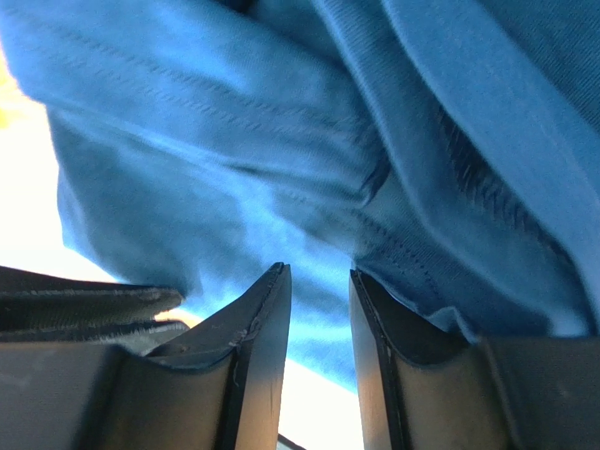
To line the gripper up with the cloth seen at 233,114, it needs to move 0.02 m left.
